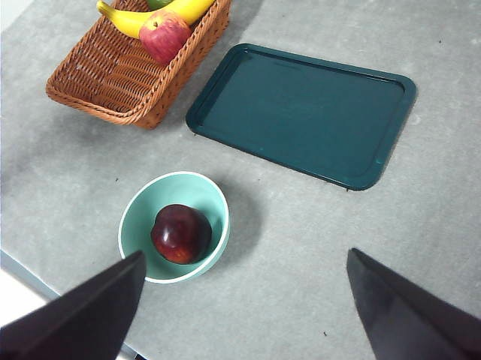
Would shifting the gripper to the left, as the camera sees it, shrink its sideways misalignment with the plum?
A: no B: yes

B

If the robot's leftward approach in the camera view was meant to end in line with the plum, which error did it make, overshot or stopped short?
A: stopped short B: overshot

A

